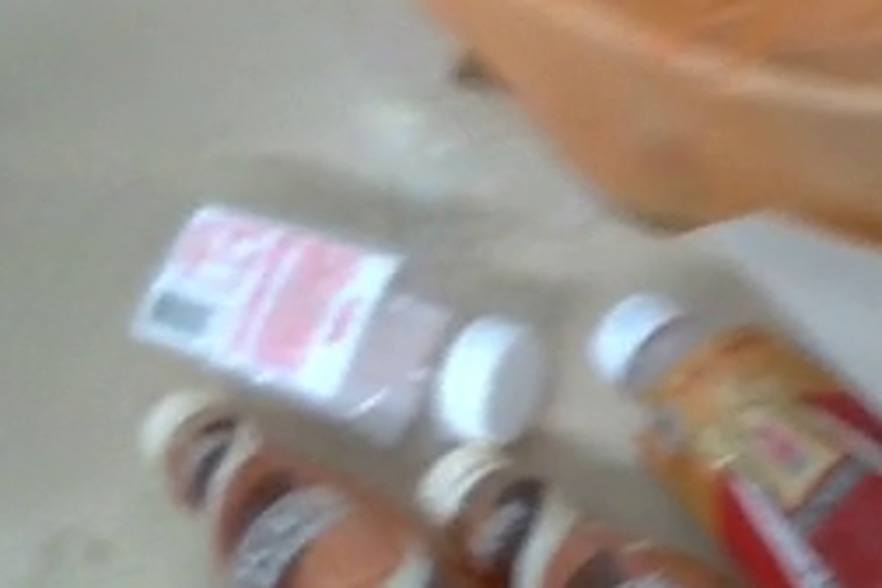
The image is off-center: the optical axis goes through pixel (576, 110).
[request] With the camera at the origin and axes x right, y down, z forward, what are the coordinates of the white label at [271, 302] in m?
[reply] (-0.105, 0.066, 0.474)
